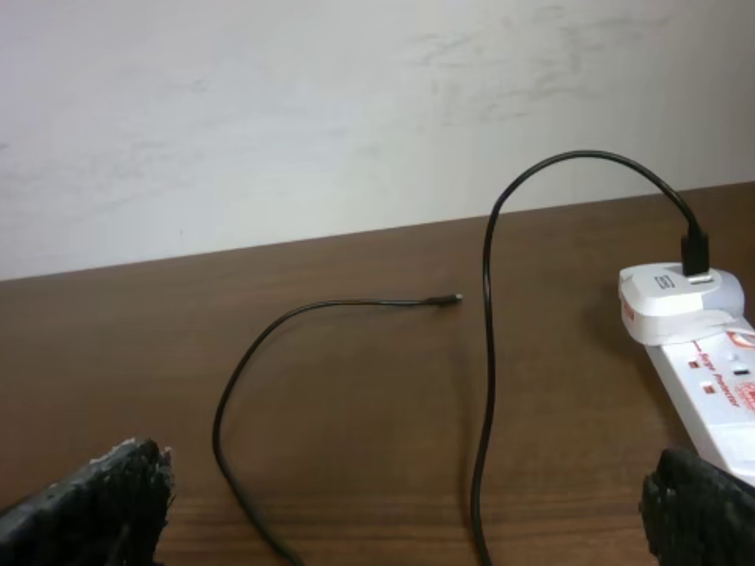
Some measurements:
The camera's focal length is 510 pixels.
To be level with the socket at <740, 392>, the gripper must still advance 16.3 centimetres.
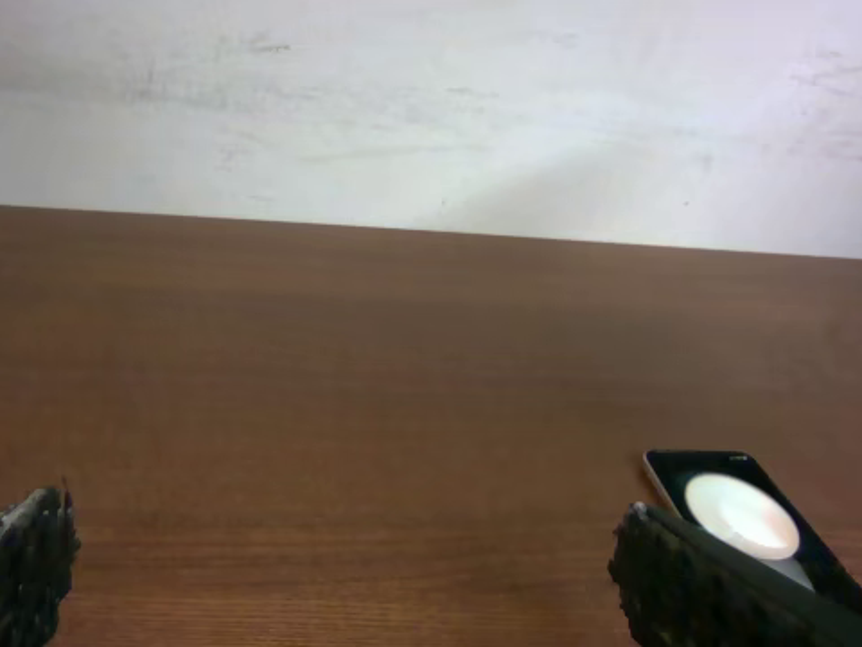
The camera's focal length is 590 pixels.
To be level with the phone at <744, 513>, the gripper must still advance 17.1 centimetres.
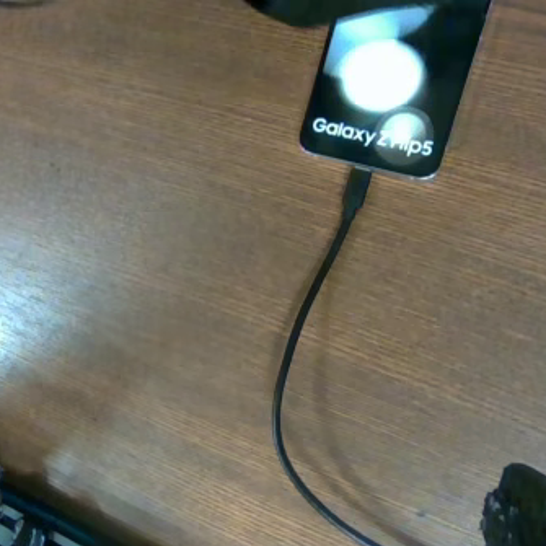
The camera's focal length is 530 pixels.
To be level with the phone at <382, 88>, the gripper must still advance 20.4 centimetres.
